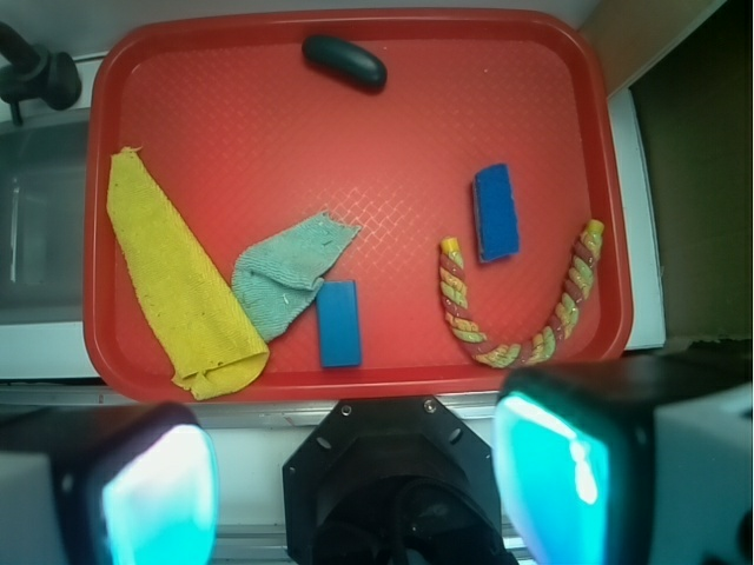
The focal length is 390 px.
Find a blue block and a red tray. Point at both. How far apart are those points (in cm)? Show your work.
Blue block: pixel (496, 212), depth ≈ 28.9 cm
Red tray: pixel (354, 131), depth ≈ 30.9 cm
Offset in the image plane ≈ 12.7 cm
Depth offset = 30.9 - 28.9 = 2.0 cm
Total distance = √(offset in the image plane² + depth offset²) = √(12.7² + 2.0²) = 12.9 cm
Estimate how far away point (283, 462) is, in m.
0.290
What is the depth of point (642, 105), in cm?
30.7
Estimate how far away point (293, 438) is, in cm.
29.2
